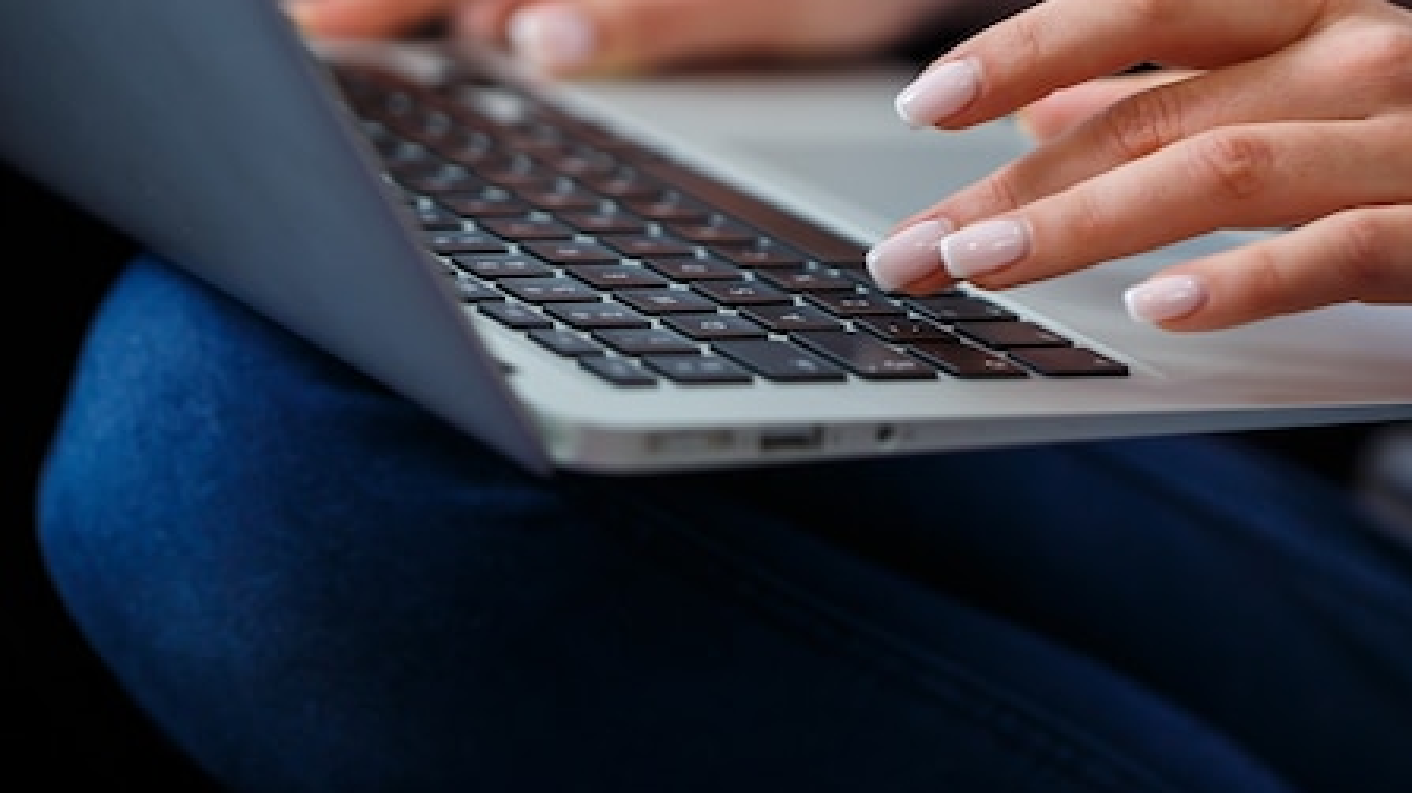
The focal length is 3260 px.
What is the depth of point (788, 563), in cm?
71.5
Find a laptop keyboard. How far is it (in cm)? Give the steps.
Location: (658, 257)
Edges: (330, 67), (1126, 371)
Size in the image = √((1126 - 330)² + (371 - 67)²) = 852 px
Physical size ≈ 18.3 cm
Distance from the camera = focal length · physical size / size in the image = 3260 · 18.3 / 852 = 70.0 cm
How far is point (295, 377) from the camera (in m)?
0.690
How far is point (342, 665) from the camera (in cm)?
68.4
